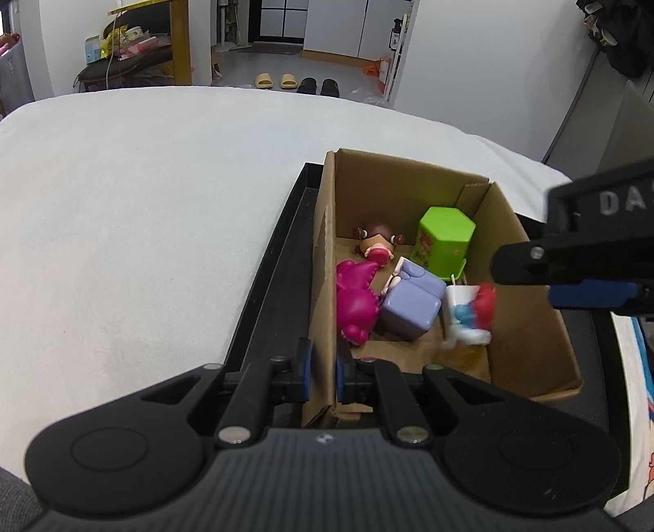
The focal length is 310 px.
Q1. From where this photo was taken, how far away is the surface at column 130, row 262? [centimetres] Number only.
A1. 26.2

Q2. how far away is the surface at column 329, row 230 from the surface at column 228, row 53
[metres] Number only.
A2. 2.994

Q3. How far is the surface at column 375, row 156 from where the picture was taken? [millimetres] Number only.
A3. 226

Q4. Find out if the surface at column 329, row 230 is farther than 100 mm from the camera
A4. yes

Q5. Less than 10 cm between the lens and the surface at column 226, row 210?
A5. no

